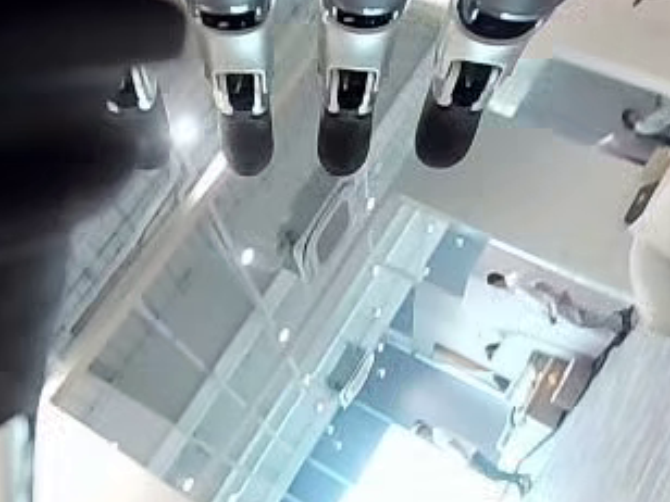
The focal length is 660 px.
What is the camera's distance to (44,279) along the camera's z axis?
60mm

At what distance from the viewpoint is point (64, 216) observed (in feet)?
0.19

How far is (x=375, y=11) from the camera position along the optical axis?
13.3cm

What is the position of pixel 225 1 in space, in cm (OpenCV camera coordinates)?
(-2.0, -4.5, 12.0)

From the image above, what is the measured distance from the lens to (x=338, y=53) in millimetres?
154

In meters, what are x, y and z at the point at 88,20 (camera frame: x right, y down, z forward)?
(-0.020, -0.019, 0.054)

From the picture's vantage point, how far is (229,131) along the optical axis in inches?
6.73

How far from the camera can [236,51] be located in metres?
0.14

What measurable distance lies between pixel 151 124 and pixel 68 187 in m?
0.10

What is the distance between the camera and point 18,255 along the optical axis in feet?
0.18

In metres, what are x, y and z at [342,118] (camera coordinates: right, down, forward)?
(0.002, -0.035, 0.178)

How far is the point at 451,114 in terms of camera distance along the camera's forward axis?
16.7cm

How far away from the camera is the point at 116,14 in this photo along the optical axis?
56mm
